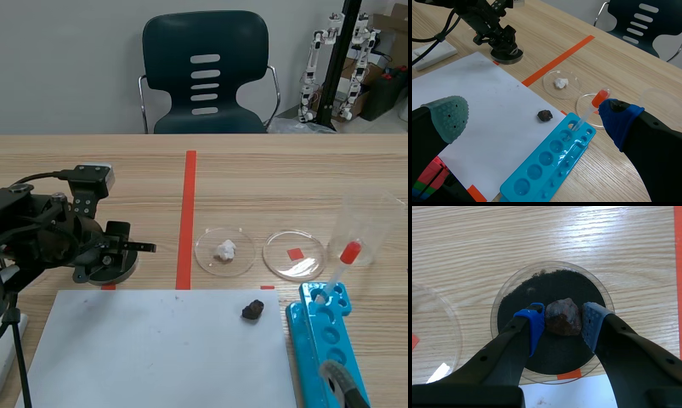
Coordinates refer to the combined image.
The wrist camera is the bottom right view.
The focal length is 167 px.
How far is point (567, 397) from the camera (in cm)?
13.9
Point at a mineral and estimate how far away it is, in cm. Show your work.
Pixel: (561, 316)
Edges: (545, 316), (581, 316)
Apparent size = 581 − 545 = 36 px
True size ≈ 3.0 cm
Depth = focal length × true size ÷ apparent size = 167 × 3.0 ÷ 36 = 13.9 cm
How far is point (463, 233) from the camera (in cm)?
12.8
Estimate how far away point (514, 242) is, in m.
0.130
